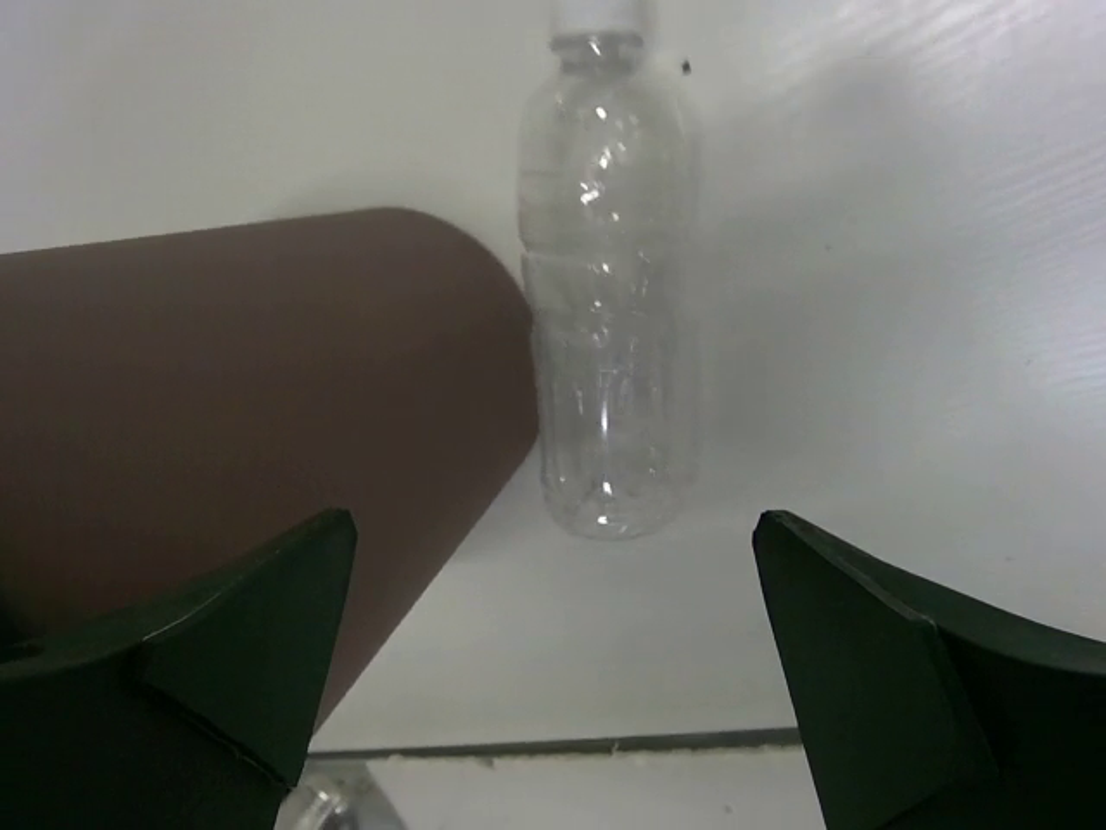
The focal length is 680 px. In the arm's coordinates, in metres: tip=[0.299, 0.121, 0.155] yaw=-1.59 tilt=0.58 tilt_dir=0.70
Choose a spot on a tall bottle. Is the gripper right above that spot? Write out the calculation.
Tall bottle: at (605, 154)
Going straight down, the gripper lands at: (711, 323)
Error right in the image ≈ -0.048 m
Error up in the image ≈ 0.066 m
Image right, in the arm's axes = (cos(yaw), sin(yaw)) = (cos(-1.59), sin(-1.59)) = (-0.019, -1.000)
Image up, in the arm's axes = (-sin(yaw), cos(yaw)) = (1.000, -0.019)
Move = error right × image right + error up × image up = -0.048 × (-0.019, -1.000) + 0.066 × (1.000, -0.019) = (0.067, 0.047) m
Target = tip + move = (0.299, 0.121) + (0.067, 0.047) = (0.366, 0.168) m
Distance to move = √(0.067² + 0.047²) = 0.082 m
Lined up (within 0.02 m)? 0.082 ≥ 0.02, so no
